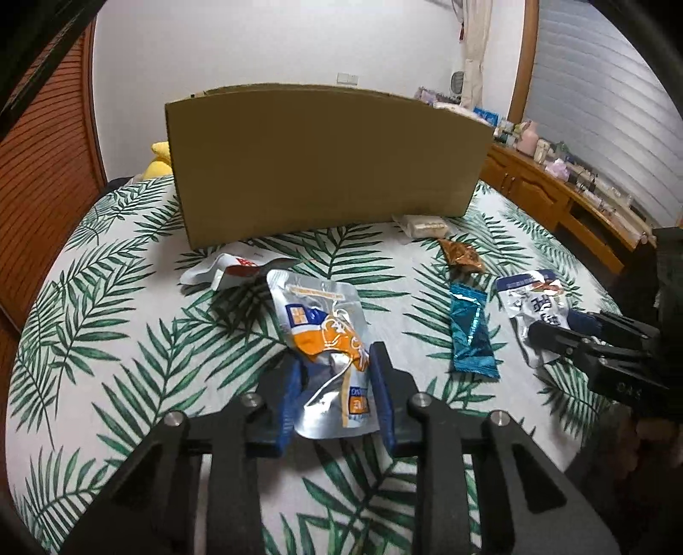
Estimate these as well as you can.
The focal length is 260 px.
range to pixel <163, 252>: 19.1 centimeters.
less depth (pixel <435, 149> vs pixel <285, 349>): Pixel <285, 349>.
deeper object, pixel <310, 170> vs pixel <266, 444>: Pixel <310, 170>.
